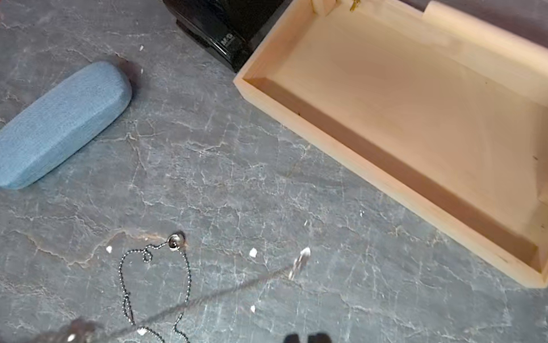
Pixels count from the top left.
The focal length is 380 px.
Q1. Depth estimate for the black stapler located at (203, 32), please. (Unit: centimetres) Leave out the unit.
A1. 38.7

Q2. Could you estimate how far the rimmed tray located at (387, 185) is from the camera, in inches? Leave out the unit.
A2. 12.5

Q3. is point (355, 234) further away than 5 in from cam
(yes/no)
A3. yes

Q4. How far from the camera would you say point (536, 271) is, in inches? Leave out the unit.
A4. 10.4

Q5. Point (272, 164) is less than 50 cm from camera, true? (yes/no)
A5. yes

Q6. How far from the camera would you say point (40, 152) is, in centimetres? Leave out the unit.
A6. 40.0

